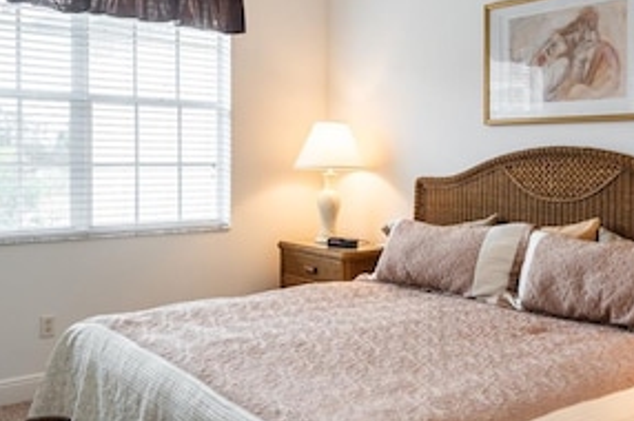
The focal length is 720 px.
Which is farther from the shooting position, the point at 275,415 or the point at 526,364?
the point at 526,364

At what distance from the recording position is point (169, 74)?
13.6 ft

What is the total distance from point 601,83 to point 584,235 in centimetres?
73

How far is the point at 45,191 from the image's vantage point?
12.3ft

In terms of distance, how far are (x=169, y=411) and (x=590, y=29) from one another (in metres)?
2.48

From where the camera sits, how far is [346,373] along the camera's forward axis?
2.06m

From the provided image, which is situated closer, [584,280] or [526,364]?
[526,364]

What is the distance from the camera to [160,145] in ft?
13.6

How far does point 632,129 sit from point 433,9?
139 cm

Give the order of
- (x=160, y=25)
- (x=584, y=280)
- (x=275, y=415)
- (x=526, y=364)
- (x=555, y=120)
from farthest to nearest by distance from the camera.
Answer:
(x=160, y=25) > (x=555, y=120) > (x=584, y=280) > (x=526, y=364) > (x=275, y=415)

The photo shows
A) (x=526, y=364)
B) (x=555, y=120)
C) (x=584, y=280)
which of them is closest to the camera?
(x=526, y=364)

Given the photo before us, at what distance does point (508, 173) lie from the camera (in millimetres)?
3600

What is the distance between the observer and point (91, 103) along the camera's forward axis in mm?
3880

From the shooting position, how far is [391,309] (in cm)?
291

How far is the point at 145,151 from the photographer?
13.4 ft

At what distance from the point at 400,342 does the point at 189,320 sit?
2.66ft

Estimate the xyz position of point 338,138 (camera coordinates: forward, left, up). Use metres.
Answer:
(4.27, -0.13, 0.43)

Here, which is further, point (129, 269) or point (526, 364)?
point (129, 269)

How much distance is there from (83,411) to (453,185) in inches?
87.5

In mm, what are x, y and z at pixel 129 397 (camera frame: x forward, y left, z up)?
(2253, 576, -577)

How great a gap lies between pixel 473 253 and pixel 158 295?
1864mm

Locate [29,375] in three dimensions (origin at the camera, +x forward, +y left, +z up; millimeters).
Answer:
(3733, 1459, -840)

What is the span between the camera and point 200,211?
14.2ft
